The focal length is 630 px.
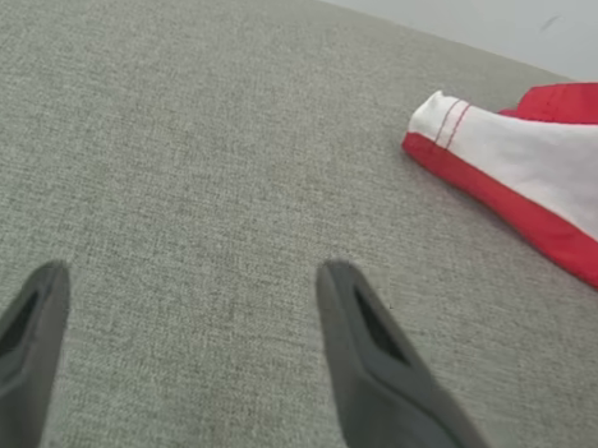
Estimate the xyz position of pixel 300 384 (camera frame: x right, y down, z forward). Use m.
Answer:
(0.000, 0.044, 0.173)

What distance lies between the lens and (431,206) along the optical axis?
250 millimetres

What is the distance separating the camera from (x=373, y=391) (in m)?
0.08

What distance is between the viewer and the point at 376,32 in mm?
377

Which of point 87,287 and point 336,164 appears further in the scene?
point 336,164

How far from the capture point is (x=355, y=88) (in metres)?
0.30

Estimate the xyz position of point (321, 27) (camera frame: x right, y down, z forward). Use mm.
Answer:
(12, -109, 354)

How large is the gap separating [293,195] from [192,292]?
0.200 ft

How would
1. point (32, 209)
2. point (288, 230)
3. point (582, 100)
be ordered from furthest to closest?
point (582, 100)
point (288, 230)
point (32, 209)

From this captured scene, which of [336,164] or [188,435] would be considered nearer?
[188,435]

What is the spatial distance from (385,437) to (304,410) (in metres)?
0.09

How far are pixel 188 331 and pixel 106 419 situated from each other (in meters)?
0.03

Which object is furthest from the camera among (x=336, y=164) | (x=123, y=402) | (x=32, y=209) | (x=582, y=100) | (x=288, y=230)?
(x=582, y=100)

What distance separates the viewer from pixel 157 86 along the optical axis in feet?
0.82

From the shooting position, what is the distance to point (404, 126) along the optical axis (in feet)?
0.95

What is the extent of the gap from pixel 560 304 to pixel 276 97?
0.13 m

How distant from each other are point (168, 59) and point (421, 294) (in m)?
0.14

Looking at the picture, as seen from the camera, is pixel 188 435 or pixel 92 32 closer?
pixel 188 435

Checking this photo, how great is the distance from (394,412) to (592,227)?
0.650 feet

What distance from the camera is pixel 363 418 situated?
84 millimetres

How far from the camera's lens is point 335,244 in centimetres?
21.5

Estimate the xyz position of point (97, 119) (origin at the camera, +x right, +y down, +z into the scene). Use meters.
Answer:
(-0.073, -0.038, 0.219)

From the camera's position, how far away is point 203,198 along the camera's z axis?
0.21m
